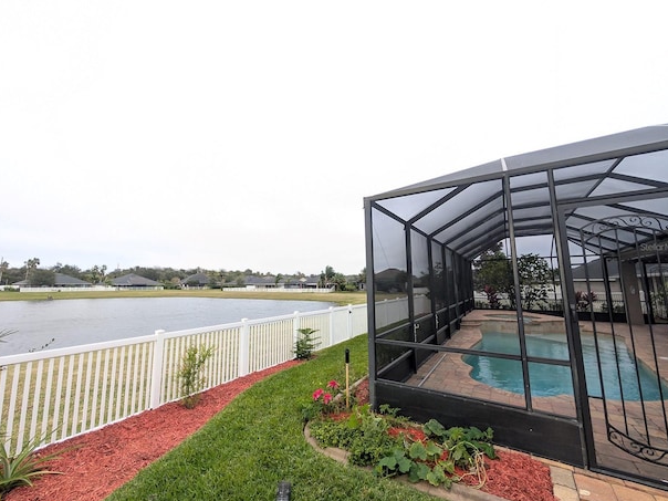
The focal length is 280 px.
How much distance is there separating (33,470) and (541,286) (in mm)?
13278

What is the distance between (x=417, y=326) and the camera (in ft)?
15.9

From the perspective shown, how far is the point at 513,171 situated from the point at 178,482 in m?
4.02

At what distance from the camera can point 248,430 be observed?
2.92 metres

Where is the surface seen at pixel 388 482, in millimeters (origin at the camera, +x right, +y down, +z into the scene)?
(418, 1791, 2176)

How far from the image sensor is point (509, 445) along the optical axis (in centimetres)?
266

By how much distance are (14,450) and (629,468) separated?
17.3ft

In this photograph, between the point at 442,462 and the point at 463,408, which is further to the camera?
the point at 463,408

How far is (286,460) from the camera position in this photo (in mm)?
2432

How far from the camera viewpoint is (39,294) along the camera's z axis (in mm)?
34450

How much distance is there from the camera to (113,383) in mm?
3150

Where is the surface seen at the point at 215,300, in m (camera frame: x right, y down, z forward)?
(-15.31, 6.45, 35.55)

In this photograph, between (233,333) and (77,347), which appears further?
(233,333)

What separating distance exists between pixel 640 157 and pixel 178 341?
5.71m

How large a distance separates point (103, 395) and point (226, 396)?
1.51 meters

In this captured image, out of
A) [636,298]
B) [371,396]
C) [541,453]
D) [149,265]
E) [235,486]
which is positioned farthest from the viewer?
[149,265]

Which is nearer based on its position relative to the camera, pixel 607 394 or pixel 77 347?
pixel 77 347

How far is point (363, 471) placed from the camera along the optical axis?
2311mm

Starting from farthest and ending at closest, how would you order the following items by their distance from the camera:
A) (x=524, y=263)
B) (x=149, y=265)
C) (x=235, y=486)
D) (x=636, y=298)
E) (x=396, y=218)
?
(x=149, y=265) > (x=524, y=263) > (x=636, y=298) > (x=396, y=218) > (x=235, y=486)

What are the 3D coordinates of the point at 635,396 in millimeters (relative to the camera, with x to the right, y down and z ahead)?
(4826, 2348, 4601)

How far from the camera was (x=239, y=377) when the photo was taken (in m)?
4.92

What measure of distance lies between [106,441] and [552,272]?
1229 centimetres

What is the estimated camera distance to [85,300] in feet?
107
